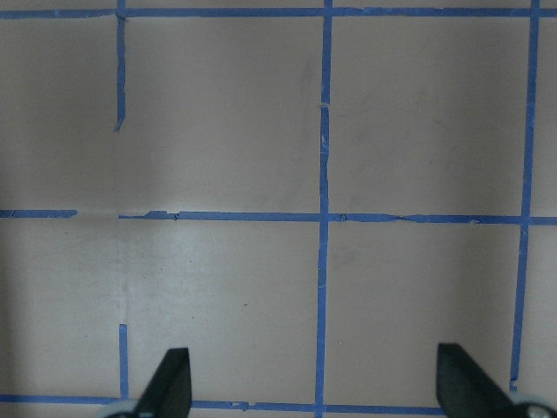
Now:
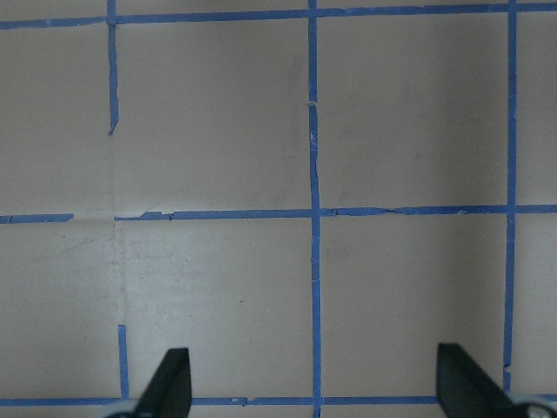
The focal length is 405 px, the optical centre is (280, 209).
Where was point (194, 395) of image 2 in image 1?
[194, 398]
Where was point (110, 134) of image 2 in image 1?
[116, 130]
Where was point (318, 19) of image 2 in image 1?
[333, 18]
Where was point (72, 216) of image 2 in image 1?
[75, 212]
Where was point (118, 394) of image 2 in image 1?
[118, 394]
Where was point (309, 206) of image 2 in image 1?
[318, 211]
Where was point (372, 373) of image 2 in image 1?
[376, 382]
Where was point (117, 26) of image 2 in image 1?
[127, 19]
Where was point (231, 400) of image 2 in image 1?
[231, 404]
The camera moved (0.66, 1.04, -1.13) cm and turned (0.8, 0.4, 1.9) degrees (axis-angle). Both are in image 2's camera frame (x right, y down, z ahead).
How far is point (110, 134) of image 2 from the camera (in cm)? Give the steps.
Same point in image 1: (116, 130)
Lens distortion: small
Corrected for the turn = (116, 130) rotated by (-0.8, -0.4, -1.9) degrees = (111, 141)
Shift in y = 141 − 134 = 7 px, too small to triangulate
Depth ≈ 49.9 cm
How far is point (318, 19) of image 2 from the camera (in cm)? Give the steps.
Same point in image 1: (333, 18)
Lens distortion: small
Corrected for the turn = (333, 18) rotated by (-0.8, -0.4, -1.9) degrees = (324, 23)
Shift in x = 324 − 318 = 6 px, too small to triangulate
Depth ≈ 48.3 cm
